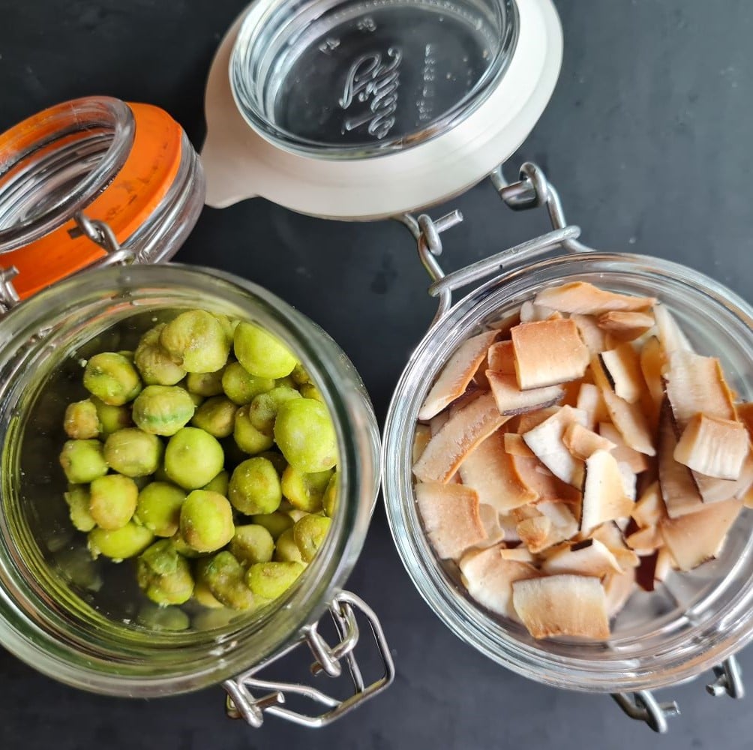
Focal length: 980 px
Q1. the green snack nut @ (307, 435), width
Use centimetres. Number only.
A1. 1.2

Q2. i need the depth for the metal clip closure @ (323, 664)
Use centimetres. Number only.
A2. 21.3

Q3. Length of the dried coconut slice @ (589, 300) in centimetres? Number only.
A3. 2.8

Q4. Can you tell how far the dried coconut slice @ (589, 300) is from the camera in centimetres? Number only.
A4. 23.3

